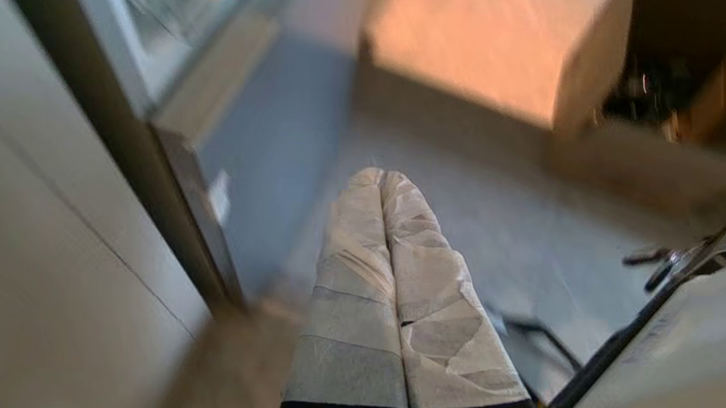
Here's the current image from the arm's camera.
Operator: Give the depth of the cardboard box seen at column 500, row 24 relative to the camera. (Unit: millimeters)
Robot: 1745
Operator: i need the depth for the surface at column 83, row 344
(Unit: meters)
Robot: 0.560
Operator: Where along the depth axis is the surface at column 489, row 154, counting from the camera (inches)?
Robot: 58.9
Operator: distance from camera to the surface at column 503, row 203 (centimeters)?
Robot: 142.8
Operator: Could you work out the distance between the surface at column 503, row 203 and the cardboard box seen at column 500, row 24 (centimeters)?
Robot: 72.0
